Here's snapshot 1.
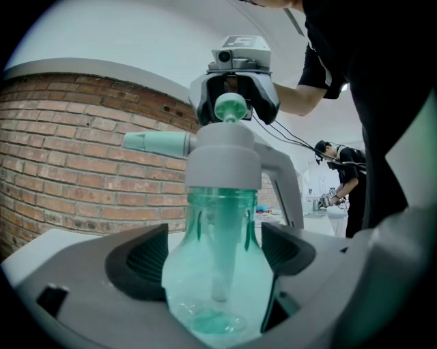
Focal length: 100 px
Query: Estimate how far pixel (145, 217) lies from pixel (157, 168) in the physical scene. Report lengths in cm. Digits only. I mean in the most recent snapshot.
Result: 21.8
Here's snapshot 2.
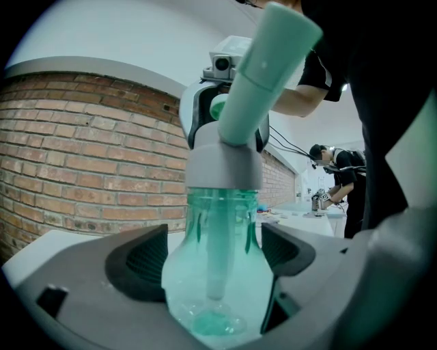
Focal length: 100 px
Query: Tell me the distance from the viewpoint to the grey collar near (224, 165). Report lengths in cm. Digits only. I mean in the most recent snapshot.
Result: 6.7
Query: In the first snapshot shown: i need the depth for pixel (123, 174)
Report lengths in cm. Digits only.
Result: 32.8
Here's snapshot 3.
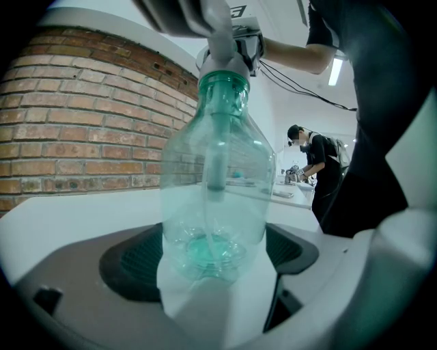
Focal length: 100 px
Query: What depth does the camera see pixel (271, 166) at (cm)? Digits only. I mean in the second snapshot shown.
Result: 127.4
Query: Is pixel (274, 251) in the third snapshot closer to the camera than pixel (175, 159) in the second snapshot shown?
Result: Yep
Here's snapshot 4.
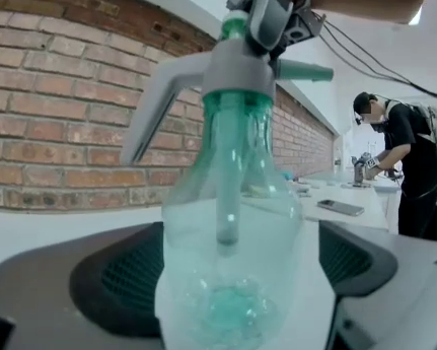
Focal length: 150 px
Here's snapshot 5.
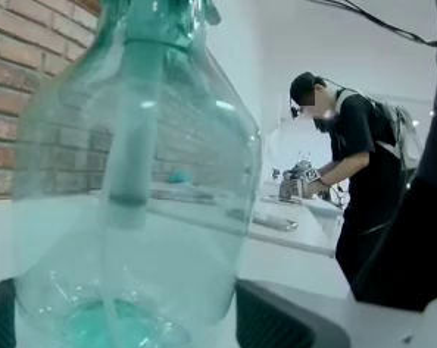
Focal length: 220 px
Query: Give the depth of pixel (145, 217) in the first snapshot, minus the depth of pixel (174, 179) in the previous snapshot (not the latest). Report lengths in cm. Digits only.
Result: -18.0
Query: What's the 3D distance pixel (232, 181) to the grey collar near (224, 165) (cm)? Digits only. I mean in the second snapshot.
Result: 1.2
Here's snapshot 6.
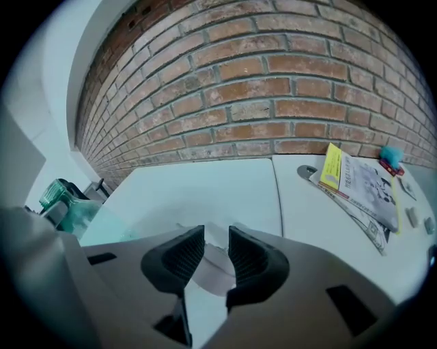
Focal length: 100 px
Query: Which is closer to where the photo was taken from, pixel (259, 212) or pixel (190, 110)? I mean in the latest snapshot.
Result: pixel (259, 212)
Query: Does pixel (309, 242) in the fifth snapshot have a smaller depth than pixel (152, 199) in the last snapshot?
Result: Nope
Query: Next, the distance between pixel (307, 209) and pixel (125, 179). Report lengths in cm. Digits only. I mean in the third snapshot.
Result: 70.3
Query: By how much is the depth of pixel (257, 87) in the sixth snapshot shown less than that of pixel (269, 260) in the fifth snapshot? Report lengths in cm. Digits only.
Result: 13.3
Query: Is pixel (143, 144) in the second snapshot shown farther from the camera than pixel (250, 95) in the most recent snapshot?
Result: Yep
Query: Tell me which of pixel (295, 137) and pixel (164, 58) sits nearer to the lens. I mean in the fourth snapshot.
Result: pixel (164, 58)
